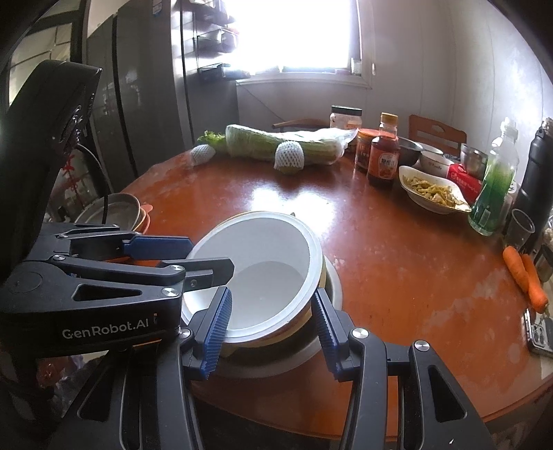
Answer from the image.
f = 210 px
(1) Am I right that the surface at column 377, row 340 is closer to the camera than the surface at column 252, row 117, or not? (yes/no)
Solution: yes
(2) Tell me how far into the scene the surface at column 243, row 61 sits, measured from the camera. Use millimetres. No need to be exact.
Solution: It's roughly 1142 mm from the lens.
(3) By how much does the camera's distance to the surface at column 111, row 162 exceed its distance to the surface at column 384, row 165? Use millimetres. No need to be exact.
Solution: Approximately 807 mm.
